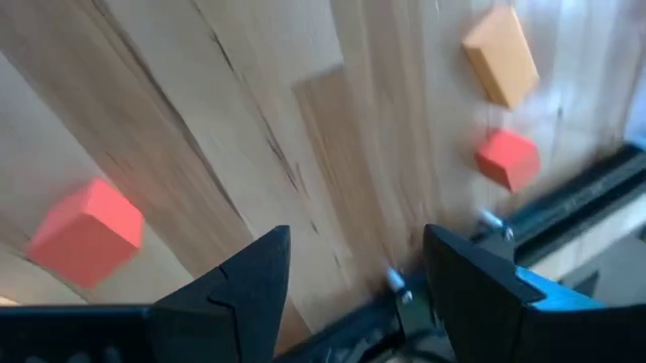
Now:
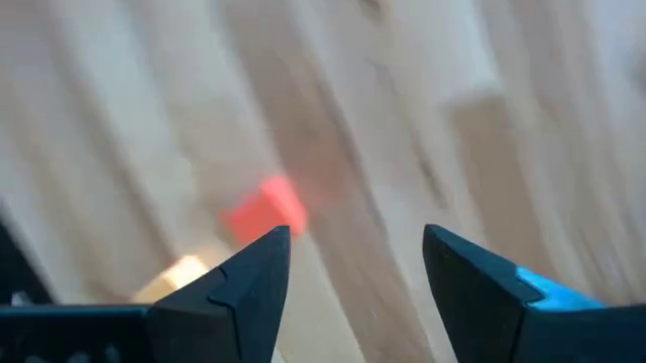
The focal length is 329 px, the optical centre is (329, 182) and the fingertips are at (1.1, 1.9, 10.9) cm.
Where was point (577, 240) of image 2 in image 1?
[400, 192]
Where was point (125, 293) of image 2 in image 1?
out of view
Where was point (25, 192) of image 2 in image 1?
out of view
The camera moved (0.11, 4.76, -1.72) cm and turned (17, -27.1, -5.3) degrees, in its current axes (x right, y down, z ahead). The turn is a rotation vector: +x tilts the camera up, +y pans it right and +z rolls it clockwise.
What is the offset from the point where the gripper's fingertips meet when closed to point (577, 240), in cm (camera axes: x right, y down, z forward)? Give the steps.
Match in image 1: (400, 192)
Lens distortion: small
Corrected for the turn = (400, 192) rotated by (-17, 27.1, 5.3) degrees = (605, 331)
Shift in y = 331 - 240 = 91 px
Pixels from centre = 331 - 182 = 149 px
Depth = (focal length * move down - pixels from centre * move ahead) / shift = (329 * 4.76 - 149 * (-1.72)) / 91 = (1566.04 - (-256.28)) / 91 = 1822.32 / 91 = 20.0 cm
Right of the camera ≈ 15.3 cm
Down from the camera ≈ 3.6 cm
From the fingertips = (right, down, depth) - fingertips = (15.3, 3.6, 20.0) - (1.1, 1.9, 10.9) = (14.2, 1.7, 9.1) cm
If I closed now, would that point be between the fingertips? no
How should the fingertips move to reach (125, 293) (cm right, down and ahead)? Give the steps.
Match in image 1: out of view, so can't triangulate
Depth by eye ≈ 21.9 cm
Right of the camera ≈ -13.8 cm
Down from the camera ≈ 7.5 cm
From the fingertips = (right, down, depth) - fingertips = (-13.8, 7.5, 21.9) - (1.1, 1.9, 10.9) = (-14.9, 5.6, 11.0) cm
If I closed now, would that point be between the fingertips? no
